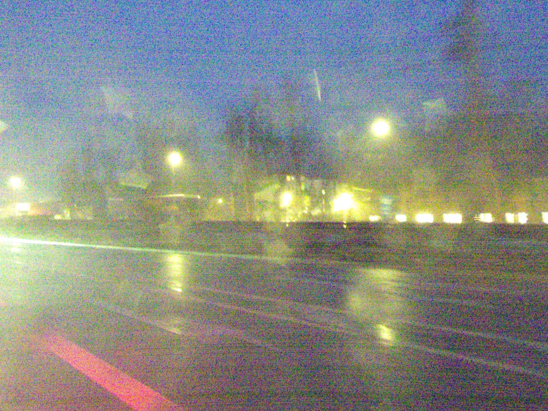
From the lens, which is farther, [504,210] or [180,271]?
[504,210]

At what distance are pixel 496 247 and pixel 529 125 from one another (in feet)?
103

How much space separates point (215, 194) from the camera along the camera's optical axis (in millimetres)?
79772

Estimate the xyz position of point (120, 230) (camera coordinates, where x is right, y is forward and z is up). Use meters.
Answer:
(-10.39, 28.05, -1.68)

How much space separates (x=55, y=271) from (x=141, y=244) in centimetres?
813

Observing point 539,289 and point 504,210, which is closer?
point 539,289

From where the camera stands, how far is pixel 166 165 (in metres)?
72.8

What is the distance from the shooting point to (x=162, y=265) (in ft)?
41.6

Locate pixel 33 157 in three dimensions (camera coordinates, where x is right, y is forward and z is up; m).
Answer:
(-28.14, 49.48, 5.56)

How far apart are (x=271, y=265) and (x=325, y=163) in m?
49.6

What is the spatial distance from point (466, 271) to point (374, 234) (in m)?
6.20

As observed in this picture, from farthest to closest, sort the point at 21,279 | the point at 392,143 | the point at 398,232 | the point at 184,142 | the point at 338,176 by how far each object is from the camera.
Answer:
the point at 184,142 → the point at 338,176 → the point at 392,143 → the point at 398,232 → the point at 21,279

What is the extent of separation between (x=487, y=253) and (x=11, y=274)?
13.1m

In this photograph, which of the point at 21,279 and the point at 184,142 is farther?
the point at 184,142

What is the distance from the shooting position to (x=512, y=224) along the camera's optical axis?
17.5 meters

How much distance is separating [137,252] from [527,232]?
15430mm

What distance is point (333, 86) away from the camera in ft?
5.64

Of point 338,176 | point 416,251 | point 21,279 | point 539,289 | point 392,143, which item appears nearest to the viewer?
point 539,289

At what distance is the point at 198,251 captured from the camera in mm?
16434

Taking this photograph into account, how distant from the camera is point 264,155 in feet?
193

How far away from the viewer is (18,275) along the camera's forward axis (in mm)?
11183

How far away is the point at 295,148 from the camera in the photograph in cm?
5620

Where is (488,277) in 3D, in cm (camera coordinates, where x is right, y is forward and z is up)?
(515, 925, -168)
